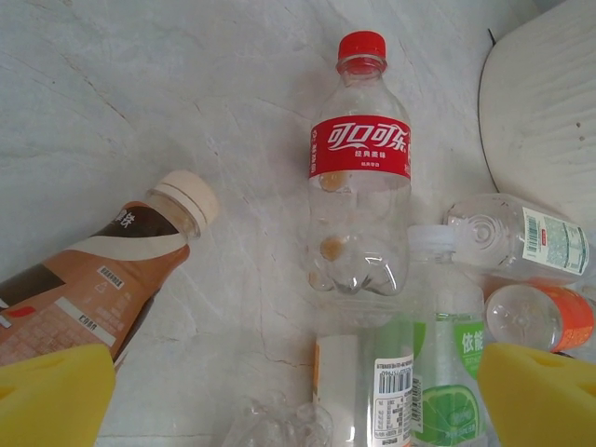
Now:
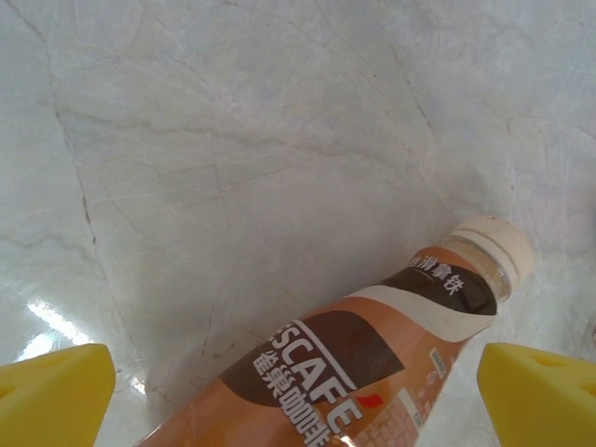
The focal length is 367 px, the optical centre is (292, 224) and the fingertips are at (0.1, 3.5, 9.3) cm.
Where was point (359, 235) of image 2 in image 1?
[81, 219]
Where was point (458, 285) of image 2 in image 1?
[131, 219]
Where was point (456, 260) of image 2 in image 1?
[139, 205]
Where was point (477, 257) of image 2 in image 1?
[162, 202]
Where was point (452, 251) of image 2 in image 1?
[141, 201]
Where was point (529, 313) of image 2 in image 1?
[263, 247]
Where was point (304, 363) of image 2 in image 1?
out of view
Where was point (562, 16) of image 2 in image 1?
[217, 17]
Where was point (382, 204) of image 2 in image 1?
[96, 189]
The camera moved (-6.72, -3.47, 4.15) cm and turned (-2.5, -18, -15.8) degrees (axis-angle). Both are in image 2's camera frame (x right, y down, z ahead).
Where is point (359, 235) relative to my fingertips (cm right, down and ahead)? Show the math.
Same point in image 1: (81, 219)
Lens distortion: small
With the camera's turn undone = (81, 219) rotated by (2.5, 18, 15.8) degrees = (223, 168)
Parallax in x = 223 - 359 = -136 px
Pixels from centre = 223 - 292 = -69 px
Depth = (focal length * move right - pixels from centre * move ahead) / parallax = (367 * (-6.72) - (-69) * 4.15) / (-136) = (-2466.24 - (-286.35)) / (-136) = -2179.89 / (-136) = 16.0 cm
Right of the camera = (x - centre x) * depth / focal length = (359 - 292) * 16.0 / 367 = 2.9 cm
Down from the camera = (y - centre y) * depth / focal length = (235 - 224) * 16.0 / 367 = 0.5 cm
From the fingertips = (right, down, depth) - fingertips = (2.9, 0.5, 16.0) - (0.1, 3.5, 9.3) = (2.8, -3.0, 6.7) cm
Between the fingers? no
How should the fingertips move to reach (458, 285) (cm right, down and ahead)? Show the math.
Same point in image 1: (131, 219)
Lens distortion: small
With the camera's turn undone = (131, 219) rotated by (2.5, 18, 15.8) degrees = (263, 179)
Parallax in x = 263 - 458 = -195 px
Pixels from centre = 263 - 292 = -29 px
Depth = (focal length * move right - pixels from centre * move ahead) / parallax = (367 * (-6.72) - (-29) * 4.15) / (-195) = (-2466.24 - (-120.35)) / (-195) = -2345.89 / (-195) = 12.0 cm
Right of the camera = (x - centre x) * depth / focal length = (458 - 292) * 12.0 / 367 = 5.4 cm
Down from the camera = (y - centre y) * depth / focal length = (285 - 224) * 12.0 / 367 = 2.0 cm
From the fingertips = (right, down, depth) - fingertips = (5.4, 2.0, 12.0) - (0.1, 3.5, 9.3) = (5.3, -1.5, 2.7) cm
Between the fingers? no
